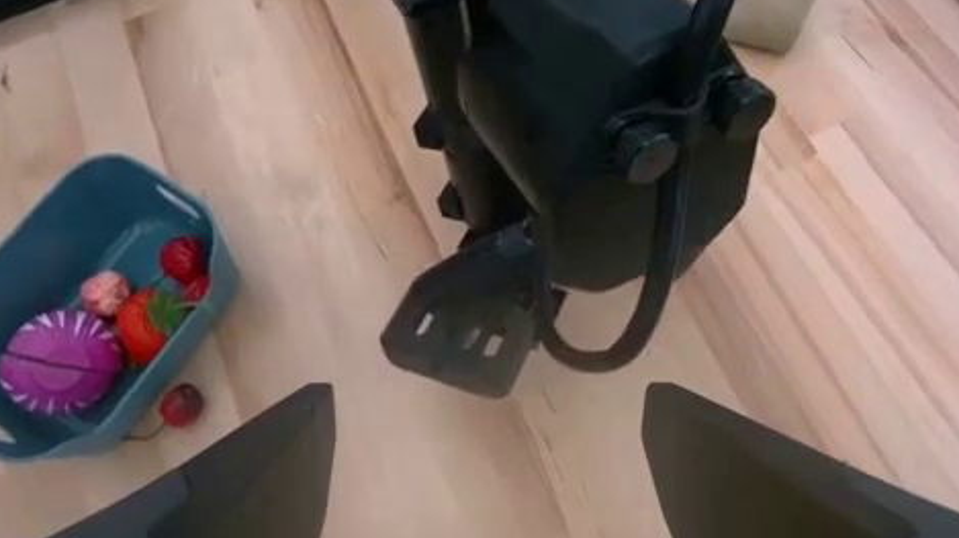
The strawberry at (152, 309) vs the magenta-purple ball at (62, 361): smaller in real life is the strawberry.
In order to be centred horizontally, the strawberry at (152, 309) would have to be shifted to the right.
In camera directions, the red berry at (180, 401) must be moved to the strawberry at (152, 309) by 0.013 m to the left, 0.049 m up and 0.004 m back.
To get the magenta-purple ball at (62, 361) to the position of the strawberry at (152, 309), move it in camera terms 0.042 m to the right, 0.026 m up and 0.010 m forward.
